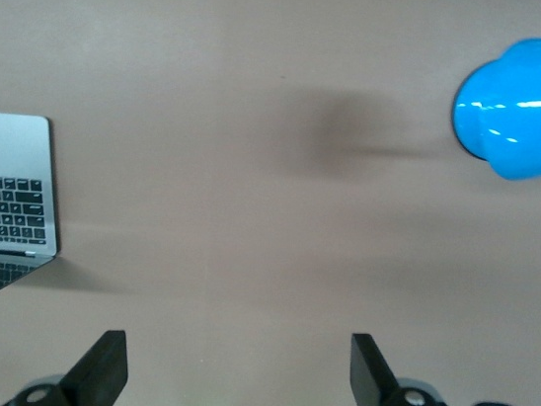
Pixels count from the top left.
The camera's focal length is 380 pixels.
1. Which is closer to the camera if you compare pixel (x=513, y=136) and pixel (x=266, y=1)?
pixel (x=513, y=136)
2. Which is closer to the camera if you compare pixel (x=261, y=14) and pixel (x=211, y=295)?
pixel (x=261, y=14)
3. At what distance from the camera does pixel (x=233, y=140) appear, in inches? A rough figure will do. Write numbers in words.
twenty-one inches
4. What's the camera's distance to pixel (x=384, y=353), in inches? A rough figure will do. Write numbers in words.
twenty-five inches
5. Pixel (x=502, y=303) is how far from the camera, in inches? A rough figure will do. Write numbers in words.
twenty-four inches
